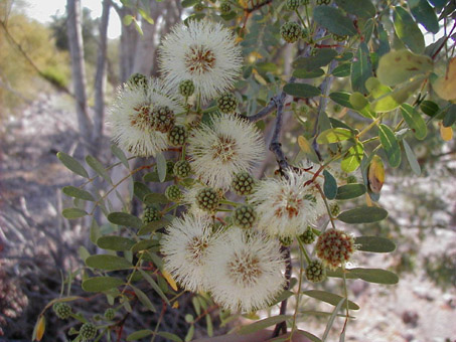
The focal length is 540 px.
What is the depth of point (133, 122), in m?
0.18
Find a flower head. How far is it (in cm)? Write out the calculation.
Position in the image: (200, 57)
Edges: (162, 43), (240, 71)
Size in pixels = sqrt((240 - 162)^2 + (71 - 43)^2) = 83 px
True size: about 2.9 cm
Distance = focal length * true size / size in pixels = 540 * 2.9 / 83 = 18.9 cm
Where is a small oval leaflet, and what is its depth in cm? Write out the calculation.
Position in the image: (363, 214)
Edges: (337, 217), (387, 212)
Size in pixels = sqrt((387 - 337)^2 + (217 - 212)^2) = 50 px
True size: about 1.5 cm
Distance = focal length * true size / size in pixels = 540 * 1.5 / 50 = 16.2 cm
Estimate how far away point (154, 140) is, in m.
0.18
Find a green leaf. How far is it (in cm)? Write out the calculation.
Position in the image: (366, 275)
Edges: (326, 271), (398, 278)
Size in pixels = sqrt((398 - 326)^2 + (278 - 271)^2) = 72 px
True size: about 2.2 cm
Distance = focal length * true size / size in pixels = 540 * 2.2 / 72 = 16.5 cm
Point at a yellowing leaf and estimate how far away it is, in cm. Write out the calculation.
Position in the image: (375, 174)
Edges: (367, 204), (376, 155)
Size in pixels = sqrt((376 - 367)^2 + (204 - 155)^2) = 50 px
True size: about 1.4 cm
Distance = focal length * true size / size in pixels = 540 * 1.4 / 50 = 15.1 cm
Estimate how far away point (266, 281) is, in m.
0.17
